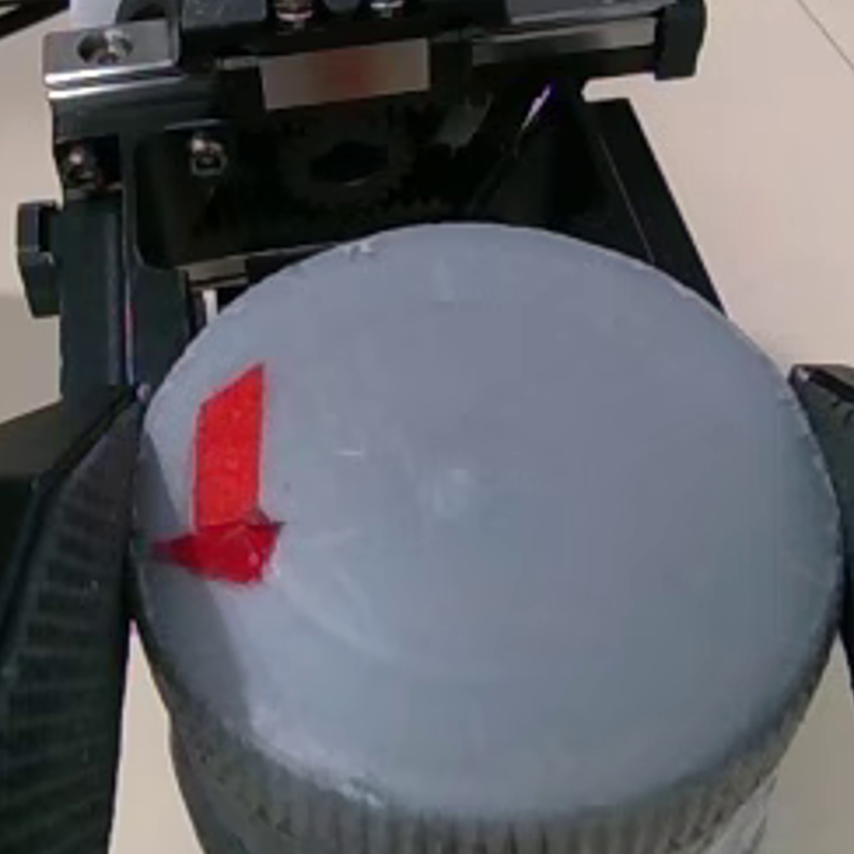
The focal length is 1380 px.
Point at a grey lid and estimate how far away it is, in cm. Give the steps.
Location: (523, 649)
Opposite edges: (140, 534), (834, 587)
Apparent size = √((834 - 140)² + (587 - 534)²) = 696 px
Actual size ≈ 4.6 cm
Depth = focal length · actual size / apparent size = 1380 · 4.6 / 696 = 9.1 cm
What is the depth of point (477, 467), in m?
0.09
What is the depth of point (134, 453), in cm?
9.6
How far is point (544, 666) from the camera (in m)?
0.08
